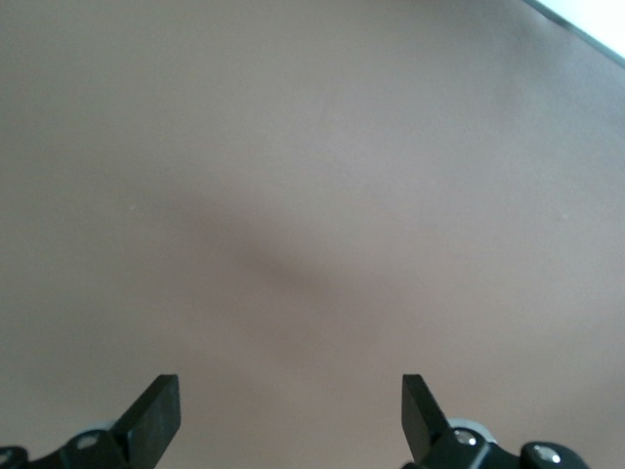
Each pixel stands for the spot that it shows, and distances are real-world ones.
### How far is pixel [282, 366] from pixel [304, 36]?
38.6 centimeters.

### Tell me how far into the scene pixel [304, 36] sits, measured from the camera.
41.5 centimeters.

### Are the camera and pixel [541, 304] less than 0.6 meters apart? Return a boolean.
True

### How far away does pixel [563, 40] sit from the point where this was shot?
41.9 centimeters.

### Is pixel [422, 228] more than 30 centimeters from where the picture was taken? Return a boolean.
True

